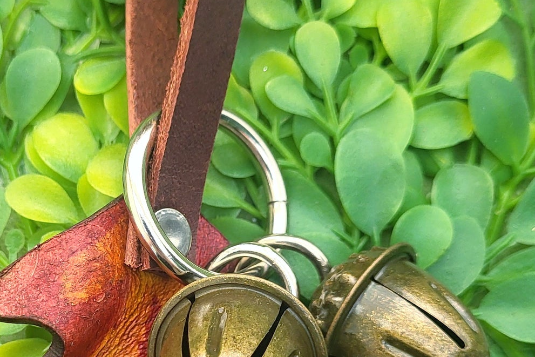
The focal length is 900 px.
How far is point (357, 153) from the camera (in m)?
0.188
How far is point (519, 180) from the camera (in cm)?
19.3
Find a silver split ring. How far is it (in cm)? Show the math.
Position in the image: (150, 216)
Edges: (125, 190), (286, 212)
Span in the image = sqrt((286 - 125)^2 + (212 - 190)^2) = 162 px
Physical span ≈ 3.2 cm
Depth = focal length * physical span / span in the image = 900 * 3.2 / 162 = 17.8 cm
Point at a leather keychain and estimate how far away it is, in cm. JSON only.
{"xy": [101, 329], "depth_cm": 18.3}
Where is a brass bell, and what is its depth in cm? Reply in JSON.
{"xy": [398, 332], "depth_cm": 16.6}
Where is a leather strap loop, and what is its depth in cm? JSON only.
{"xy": [209, 3], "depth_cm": 18.0}
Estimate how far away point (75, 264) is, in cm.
17.9
